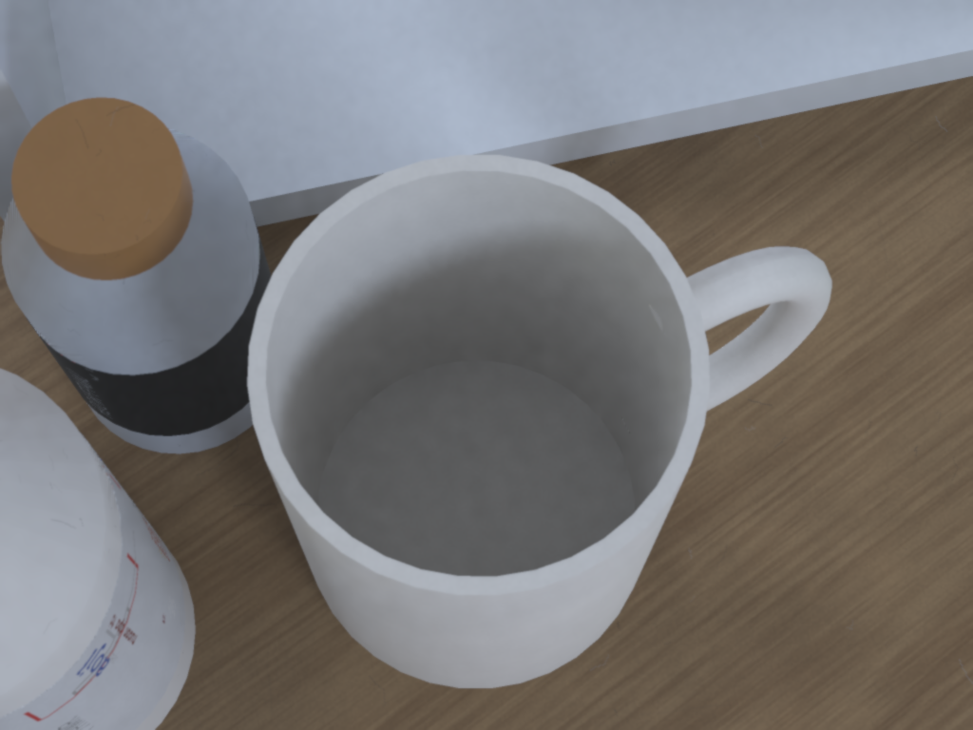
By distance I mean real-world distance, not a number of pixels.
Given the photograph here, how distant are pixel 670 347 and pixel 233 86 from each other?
0.147m

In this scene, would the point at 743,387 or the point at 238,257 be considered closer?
the point at 238,257

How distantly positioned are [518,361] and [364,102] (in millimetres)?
70

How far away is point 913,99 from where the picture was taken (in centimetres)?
43.6

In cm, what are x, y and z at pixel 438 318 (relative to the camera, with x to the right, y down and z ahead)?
(-1.0, -1.0, 38.0)

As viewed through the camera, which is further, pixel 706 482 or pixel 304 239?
pixel 706 482

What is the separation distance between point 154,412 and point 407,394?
0.060 meters

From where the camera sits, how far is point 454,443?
40.5 cm

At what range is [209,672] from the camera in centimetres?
39.3

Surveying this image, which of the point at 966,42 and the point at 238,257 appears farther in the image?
the point at 966,42

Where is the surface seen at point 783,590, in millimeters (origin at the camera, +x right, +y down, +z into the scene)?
(65, 50, 399)

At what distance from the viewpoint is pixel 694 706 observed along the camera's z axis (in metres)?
0.391

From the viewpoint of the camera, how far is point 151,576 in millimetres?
340

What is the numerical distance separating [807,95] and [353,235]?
15.2 centimetres

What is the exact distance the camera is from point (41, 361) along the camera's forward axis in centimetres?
41.4

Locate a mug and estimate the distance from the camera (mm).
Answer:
(496, 404), 407 mm

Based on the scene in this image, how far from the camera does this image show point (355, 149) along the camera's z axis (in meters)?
0.414

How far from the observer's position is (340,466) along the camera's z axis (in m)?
0.403
